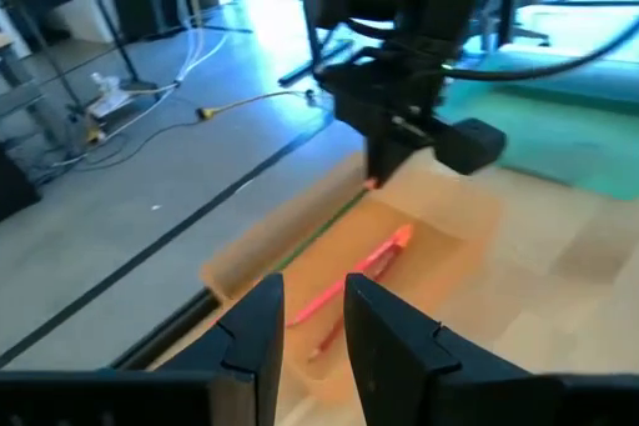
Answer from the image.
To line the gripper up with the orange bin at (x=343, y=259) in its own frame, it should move 6.6 cm to the right and 13.6 cm down.
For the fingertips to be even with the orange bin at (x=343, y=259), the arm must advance 33.0 cm.
